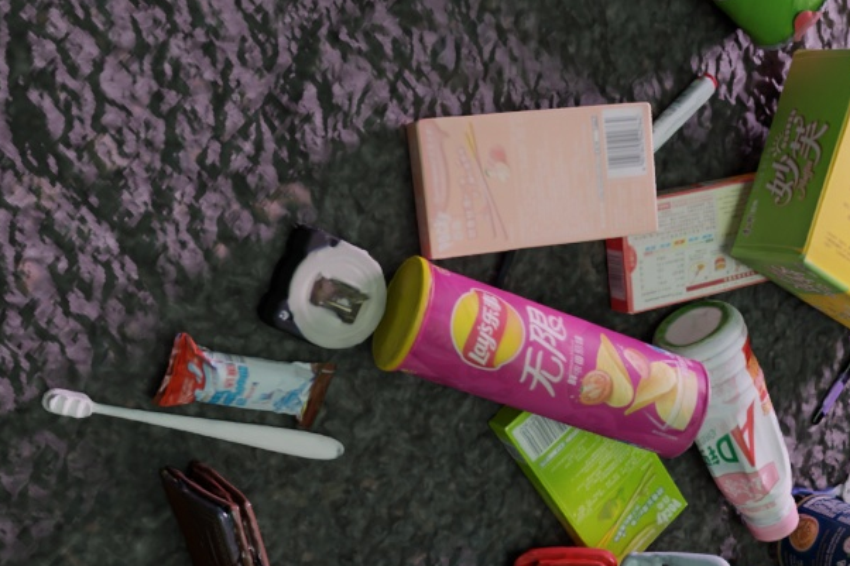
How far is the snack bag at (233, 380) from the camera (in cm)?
75.9
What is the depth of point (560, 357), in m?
0.786
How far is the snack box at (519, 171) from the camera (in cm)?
81.7
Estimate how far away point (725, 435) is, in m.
0.926
